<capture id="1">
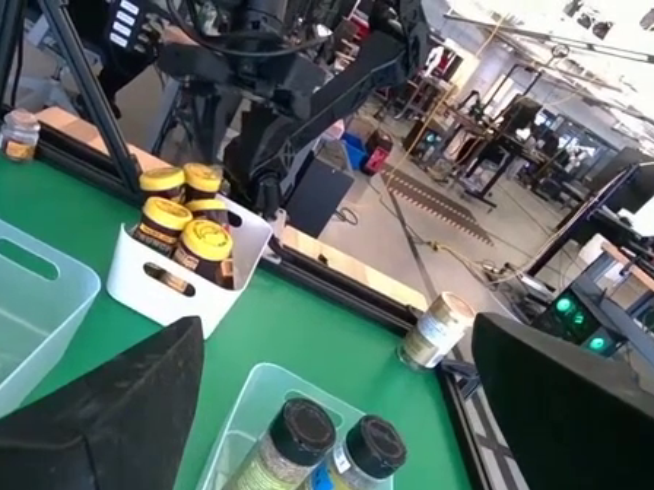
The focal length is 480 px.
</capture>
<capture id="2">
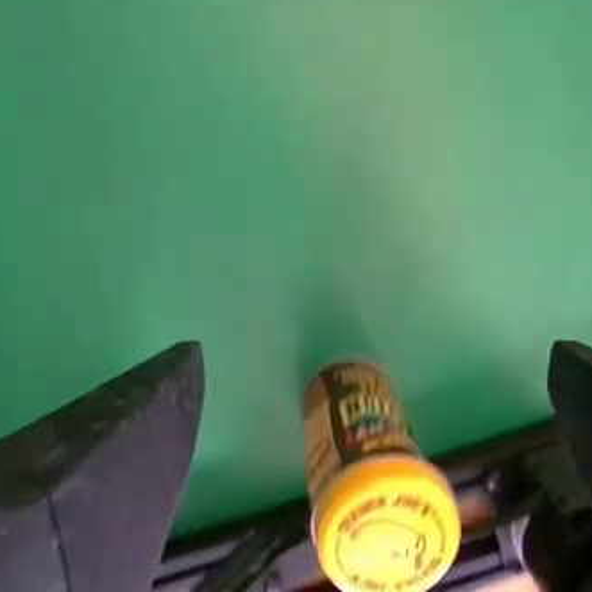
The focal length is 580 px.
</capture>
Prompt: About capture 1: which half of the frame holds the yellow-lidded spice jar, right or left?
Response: left

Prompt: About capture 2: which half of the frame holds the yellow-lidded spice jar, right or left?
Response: right

